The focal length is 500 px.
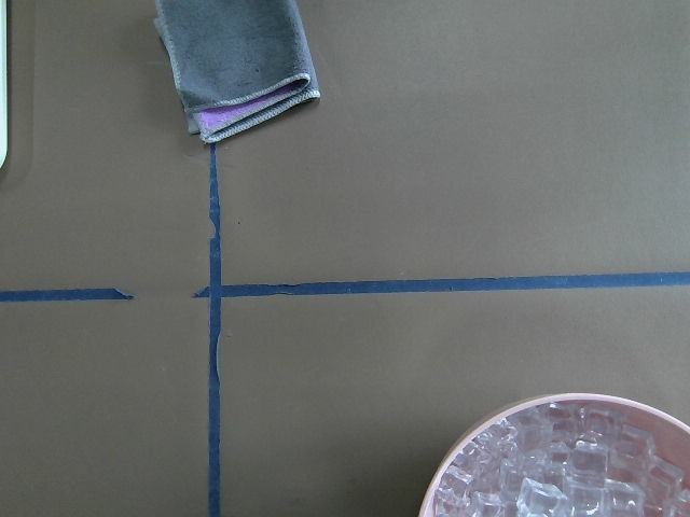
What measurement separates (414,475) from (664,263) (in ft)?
0.837

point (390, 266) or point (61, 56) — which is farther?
point (61, 56)

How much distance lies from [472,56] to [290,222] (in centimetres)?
20.5

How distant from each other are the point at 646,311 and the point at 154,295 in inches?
15.73

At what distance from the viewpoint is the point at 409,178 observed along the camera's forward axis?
16.23 inches

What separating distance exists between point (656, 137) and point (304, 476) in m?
0.389

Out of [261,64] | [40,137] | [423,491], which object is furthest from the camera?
[40,137]

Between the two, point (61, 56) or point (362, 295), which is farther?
point (61, 56)

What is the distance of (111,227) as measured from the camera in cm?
44.0

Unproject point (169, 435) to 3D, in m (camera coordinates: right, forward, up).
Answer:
(-0.149, 0.421, -0.151)

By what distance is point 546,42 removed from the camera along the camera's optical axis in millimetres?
407

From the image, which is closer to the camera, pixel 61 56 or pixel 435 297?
pixel 435 297

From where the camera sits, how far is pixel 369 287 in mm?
410

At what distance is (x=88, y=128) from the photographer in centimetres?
45.0

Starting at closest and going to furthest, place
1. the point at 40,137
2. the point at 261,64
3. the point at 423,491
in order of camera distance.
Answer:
the point at 423,491 < the point at 261,64 < the point at 40,137

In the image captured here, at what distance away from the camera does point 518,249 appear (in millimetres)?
398

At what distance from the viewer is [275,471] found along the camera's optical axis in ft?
1.340

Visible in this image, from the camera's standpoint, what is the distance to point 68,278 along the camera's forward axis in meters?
0.442

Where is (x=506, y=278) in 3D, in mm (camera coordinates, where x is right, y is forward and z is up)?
(127, 397, -17)

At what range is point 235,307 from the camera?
1.385 ft

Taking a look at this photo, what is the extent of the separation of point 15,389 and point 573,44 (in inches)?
22.05

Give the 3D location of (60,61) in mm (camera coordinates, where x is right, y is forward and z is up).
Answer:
(-263, 459, 180)

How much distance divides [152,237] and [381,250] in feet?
0.655
